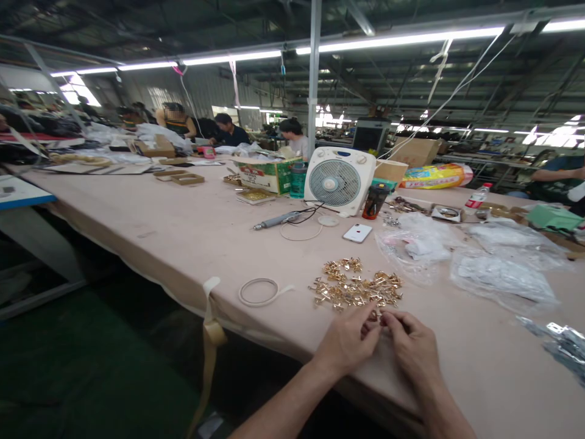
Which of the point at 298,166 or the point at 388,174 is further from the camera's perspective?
the point at 388,174

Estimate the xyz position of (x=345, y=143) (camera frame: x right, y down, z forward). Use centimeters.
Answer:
(163.2, -308.6, 560.5)

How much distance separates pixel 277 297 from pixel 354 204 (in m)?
0.574

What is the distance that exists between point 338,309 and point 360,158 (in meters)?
0.677

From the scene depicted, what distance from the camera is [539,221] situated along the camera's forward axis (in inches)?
27.88

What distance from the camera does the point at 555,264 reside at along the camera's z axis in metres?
0.515

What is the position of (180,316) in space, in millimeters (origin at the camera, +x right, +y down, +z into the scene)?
(-597, 706, 1164)

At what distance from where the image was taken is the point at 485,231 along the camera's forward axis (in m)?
0.674

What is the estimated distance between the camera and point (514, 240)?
1.997 ft

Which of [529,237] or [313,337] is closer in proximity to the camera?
[313,337]

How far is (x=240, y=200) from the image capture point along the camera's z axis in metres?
1.005

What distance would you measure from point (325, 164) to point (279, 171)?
0.253 meters

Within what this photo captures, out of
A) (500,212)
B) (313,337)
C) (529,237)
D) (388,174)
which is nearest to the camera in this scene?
(313,337)

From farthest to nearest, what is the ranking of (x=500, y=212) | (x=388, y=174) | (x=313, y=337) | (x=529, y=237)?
1. (x=388, y=174)
2. (x=500, y=212)
3. (x=529, y=237)
4. (x=313, y=337)

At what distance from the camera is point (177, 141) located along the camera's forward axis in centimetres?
199.3

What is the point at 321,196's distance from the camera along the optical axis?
2.977 feet

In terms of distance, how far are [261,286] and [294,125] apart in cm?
221.4

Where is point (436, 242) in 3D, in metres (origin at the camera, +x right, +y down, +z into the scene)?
(0.480, 0.101, 0.565)

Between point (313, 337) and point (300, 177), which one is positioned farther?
point (300, 177)

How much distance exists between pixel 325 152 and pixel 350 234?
0.486 m

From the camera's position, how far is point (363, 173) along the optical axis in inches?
28.52

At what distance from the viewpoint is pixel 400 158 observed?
1888 mm

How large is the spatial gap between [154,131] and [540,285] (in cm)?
267.6
